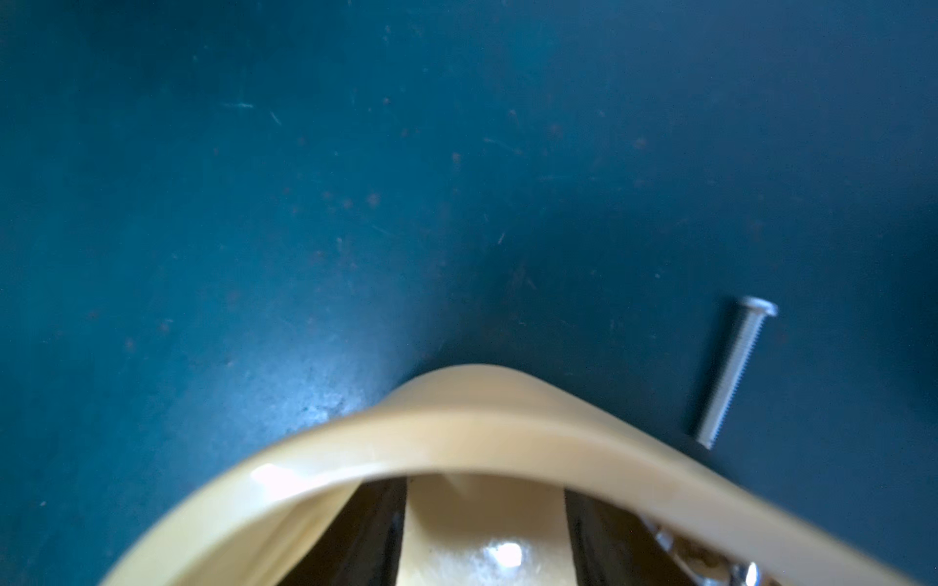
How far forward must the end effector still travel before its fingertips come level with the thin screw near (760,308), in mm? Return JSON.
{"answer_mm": 24}
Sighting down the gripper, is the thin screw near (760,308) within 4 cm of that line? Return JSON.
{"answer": false}
